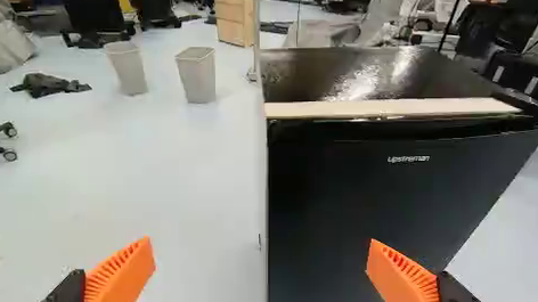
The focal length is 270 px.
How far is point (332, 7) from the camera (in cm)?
514.8
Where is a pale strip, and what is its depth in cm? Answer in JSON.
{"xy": [390, 108], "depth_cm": 44.9}
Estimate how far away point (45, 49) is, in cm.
368.5
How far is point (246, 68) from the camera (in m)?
2.808
